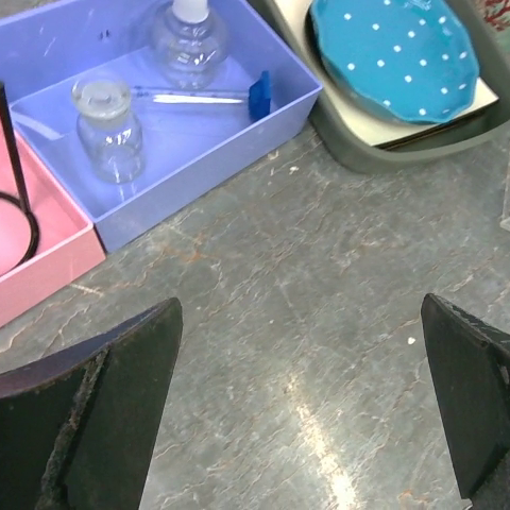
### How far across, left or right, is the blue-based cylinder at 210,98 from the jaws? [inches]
From here, 3.5 in to the left.

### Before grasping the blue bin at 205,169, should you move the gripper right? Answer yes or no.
No.

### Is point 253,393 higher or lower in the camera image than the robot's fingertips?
In the camera image, point 253,393 appears lower than the robot's fingertips.

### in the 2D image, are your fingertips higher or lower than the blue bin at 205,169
In the 2D image, the fingertips appear lower than the blue bin at 205,169.

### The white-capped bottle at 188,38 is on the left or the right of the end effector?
It's left for the white-capped bottle at 188,38.

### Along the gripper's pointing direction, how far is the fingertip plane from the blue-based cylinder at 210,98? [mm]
I'd say 291 mm.

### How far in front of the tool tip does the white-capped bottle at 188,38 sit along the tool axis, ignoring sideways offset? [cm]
Estimated 29.6 cm.

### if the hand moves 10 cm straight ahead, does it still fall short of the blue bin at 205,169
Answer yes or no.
Yes.

